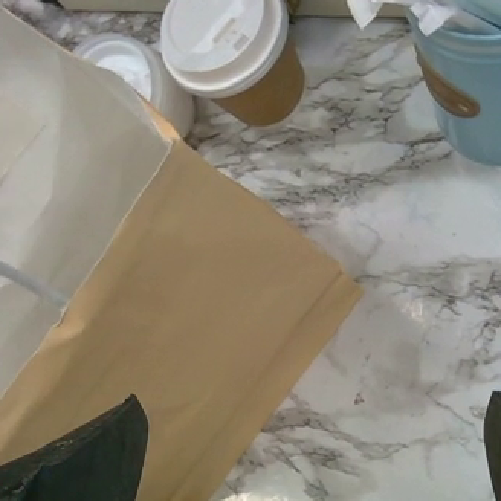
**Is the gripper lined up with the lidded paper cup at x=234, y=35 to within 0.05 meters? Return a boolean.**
False

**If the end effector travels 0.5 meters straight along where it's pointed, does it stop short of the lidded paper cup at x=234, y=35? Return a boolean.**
False

